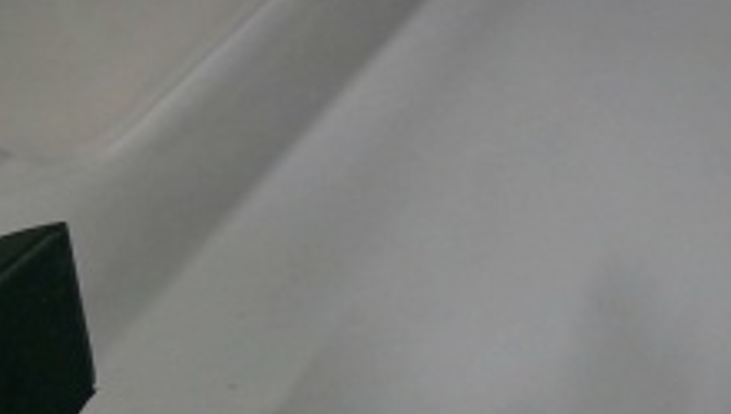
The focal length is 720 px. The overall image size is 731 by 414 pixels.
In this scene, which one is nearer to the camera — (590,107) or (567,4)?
(590,107)

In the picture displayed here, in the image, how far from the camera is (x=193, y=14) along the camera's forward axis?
17.5cm

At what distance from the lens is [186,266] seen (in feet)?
0.497

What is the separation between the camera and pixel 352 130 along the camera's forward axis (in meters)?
0.168

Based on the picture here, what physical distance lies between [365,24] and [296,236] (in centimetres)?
6.6

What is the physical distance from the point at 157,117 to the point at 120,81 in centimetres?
1.5

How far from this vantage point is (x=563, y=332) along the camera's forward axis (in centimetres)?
13.2

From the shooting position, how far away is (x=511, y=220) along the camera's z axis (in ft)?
0.486

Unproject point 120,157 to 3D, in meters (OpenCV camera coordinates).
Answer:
(-0.058, -0.011, 0.172)

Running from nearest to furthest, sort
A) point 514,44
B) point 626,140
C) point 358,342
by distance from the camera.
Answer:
point 358,342 < point 626,140 < point 514,44

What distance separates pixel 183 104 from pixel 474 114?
7.1 centimetres

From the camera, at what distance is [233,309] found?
14.4cm

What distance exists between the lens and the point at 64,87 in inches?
6.17

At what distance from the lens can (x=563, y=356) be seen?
0.129m

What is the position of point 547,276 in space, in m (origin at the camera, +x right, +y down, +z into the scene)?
(0.036, 0.014, 0.139)

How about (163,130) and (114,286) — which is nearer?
(114,286)

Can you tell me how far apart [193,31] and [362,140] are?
0.051 meters

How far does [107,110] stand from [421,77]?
7.4 cm

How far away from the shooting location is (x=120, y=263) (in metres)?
0.154

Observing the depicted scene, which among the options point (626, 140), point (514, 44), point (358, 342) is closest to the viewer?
point (358, 342)

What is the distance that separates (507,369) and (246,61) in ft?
0.340

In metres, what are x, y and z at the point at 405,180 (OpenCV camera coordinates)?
(0.009, -0.005, 0.158)
